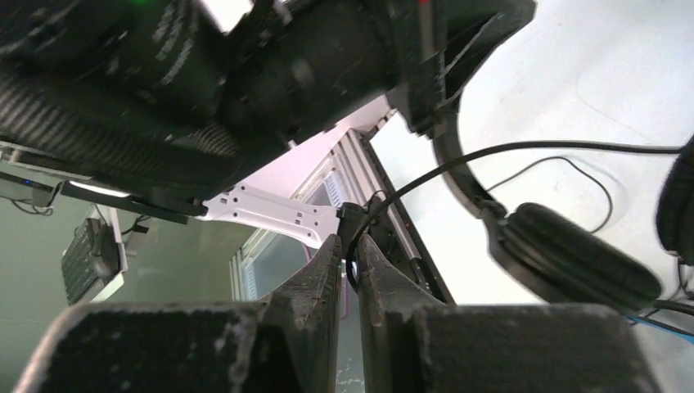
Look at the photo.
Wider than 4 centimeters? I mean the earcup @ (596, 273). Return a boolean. false
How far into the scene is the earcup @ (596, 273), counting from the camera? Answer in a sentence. The earcup @ (596, 273) sits 0.155 meters from the camera.
